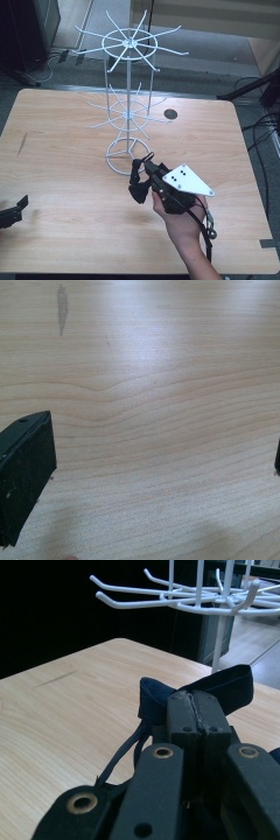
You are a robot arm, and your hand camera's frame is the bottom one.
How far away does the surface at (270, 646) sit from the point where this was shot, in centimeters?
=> About 230.1 centimeters from the camera.
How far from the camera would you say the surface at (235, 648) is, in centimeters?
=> Maybe 227.5 centimeters.
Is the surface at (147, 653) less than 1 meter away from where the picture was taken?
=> Yes.
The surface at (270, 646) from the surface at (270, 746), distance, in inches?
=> Roughly 90.9 inches in a straight line.
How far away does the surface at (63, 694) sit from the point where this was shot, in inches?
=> The surface at (63, 694) sits about 17.7 inches away.
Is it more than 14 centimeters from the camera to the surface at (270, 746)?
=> Yes.
